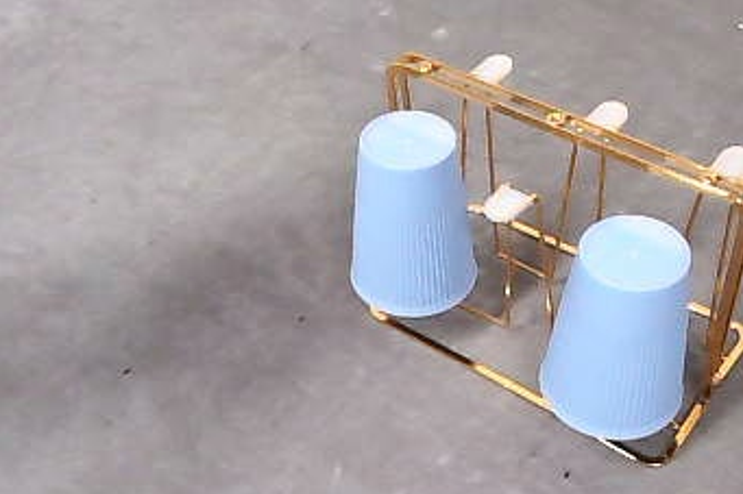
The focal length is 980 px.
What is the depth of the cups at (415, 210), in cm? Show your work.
Actual span ≈ 12.1 cm
Opposite edges: (415, 112), (415, 318)
Apparent span = 318 - 112 = 206 px
Depth = focal length * actual span / apparent span = 980 * 12.1 / 206 = 57.6 cm
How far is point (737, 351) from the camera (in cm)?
62.1
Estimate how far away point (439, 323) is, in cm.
65.7
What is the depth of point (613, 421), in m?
0.531
